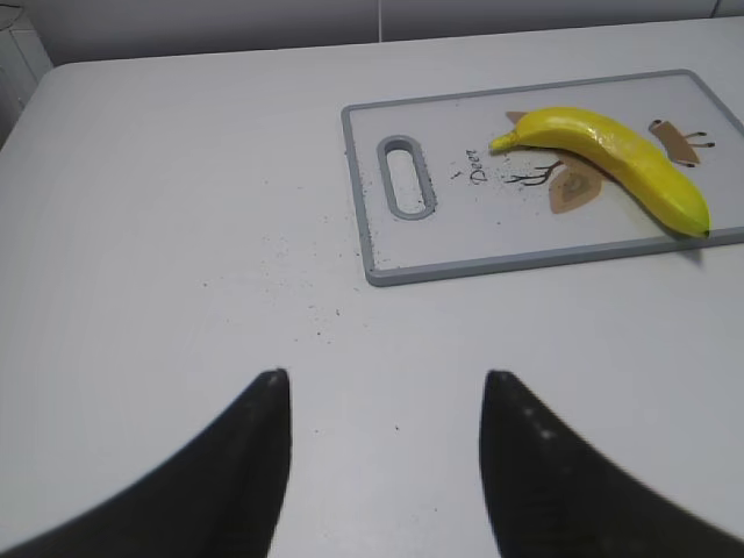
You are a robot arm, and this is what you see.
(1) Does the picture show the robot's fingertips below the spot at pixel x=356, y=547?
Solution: No.
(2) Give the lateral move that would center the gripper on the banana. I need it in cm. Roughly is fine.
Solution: That's 20 cm to the right.
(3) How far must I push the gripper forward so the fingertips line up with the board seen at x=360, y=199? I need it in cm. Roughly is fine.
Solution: Approx. 37 cm.
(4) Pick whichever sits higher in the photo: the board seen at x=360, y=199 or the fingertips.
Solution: The board seen at x=360, y=199 is higher in the photo.
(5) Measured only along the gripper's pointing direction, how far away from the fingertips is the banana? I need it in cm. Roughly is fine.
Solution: 36 cm or so.
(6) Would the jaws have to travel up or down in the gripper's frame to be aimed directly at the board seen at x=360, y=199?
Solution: Move down.
